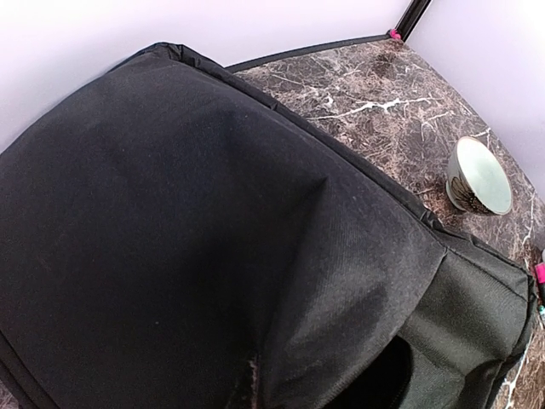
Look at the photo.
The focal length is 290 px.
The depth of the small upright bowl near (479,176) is 0.34 meters.
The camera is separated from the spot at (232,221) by 0.19 meters.
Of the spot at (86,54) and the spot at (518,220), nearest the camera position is the spot at (86,54).
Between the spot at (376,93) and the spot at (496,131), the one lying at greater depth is the spot at (496,131).
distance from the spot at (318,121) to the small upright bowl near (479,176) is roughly 0.25 meters
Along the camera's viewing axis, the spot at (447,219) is 0.34 meters out.
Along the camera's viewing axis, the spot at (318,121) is 0.36 meters out.
